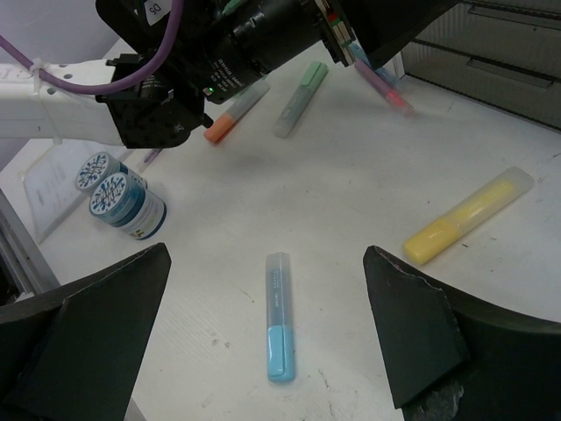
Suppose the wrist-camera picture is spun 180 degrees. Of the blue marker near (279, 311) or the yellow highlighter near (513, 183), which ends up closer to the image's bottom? The yellow highlighter
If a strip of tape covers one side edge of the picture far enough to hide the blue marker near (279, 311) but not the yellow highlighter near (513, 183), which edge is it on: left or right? Left
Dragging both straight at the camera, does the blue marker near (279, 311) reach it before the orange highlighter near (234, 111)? Yes
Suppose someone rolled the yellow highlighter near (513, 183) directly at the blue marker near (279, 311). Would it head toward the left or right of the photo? Left
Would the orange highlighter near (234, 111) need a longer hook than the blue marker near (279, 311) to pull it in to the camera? Yes
